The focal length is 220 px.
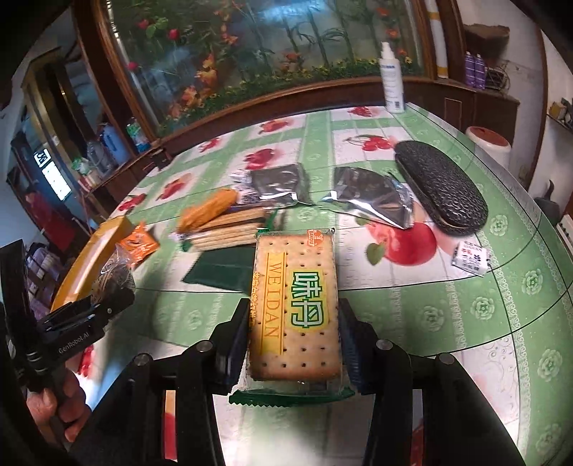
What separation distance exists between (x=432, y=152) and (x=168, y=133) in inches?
60.65

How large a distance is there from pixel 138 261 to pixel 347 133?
405 mm

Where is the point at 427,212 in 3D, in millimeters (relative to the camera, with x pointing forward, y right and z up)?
(194, 138, 35)

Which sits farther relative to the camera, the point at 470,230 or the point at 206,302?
the point at 206,302

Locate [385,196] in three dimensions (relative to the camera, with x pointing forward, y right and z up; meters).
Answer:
(0.194, 0.089, 0.048)

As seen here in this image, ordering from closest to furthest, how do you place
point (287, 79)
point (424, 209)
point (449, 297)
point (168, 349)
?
point (449, 297)
point (168, 349)
point (424, 209)
point (287, 79)

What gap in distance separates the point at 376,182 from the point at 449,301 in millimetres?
135

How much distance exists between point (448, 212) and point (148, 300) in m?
0.323

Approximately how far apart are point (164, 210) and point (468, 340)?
1.501 feet

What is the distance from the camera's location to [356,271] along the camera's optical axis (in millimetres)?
175

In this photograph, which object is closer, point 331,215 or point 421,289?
point 421,289

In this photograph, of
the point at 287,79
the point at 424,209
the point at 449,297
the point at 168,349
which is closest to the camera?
the point at 449,297

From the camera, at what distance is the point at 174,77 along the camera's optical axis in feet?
2.958

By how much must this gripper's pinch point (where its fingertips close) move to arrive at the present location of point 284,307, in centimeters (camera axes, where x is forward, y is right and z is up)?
(-2.1, -0.5, 0.6)

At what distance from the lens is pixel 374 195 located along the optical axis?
0.199m

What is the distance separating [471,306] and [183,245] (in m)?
0.280

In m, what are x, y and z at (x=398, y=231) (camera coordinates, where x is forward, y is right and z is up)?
(0.189, 0.099, 0.014)

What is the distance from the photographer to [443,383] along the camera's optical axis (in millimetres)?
50

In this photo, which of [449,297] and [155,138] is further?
[155,138]

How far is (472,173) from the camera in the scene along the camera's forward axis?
0.604 feet

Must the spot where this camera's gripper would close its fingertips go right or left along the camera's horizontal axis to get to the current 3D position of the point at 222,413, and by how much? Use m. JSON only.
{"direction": "left", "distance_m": 0.053}

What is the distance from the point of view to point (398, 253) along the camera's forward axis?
0.174 meters

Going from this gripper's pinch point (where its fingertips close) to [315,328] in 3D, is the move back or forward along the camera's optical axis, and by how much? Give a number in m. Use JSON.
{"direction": "back", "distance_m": 0.028}

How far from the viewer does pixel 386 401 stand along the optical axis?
4.8 centimetres

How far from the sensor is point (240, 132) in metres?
0.524

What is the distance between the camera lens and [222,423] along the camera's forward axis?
0.117 m

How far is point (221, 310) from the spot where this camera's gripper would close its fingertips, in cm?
8.7
